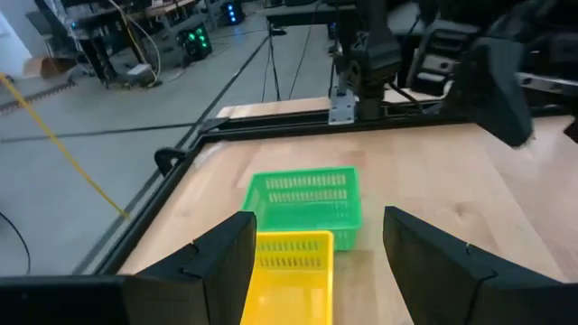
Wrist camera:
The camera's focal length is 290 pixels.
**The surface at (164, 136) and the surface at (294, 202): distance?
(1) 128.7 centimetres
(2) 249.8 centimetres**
2

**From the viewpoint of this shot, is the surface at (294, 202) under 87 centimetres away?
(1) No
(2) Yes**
2

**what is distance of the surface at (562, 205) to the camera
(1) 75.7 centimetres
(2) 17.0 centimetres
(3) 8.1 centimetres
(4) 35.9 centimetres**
4

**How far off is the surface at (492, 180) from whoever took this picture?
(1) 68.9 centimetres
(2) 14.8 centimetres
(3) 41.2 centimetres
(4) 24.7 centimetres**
3

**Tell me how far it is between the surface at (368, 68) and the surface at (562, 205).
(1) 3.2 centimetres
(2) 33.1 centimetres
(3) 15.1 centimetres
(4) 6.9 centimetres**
2

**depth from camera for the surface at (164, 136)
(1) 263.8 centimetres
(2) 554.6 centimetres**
1

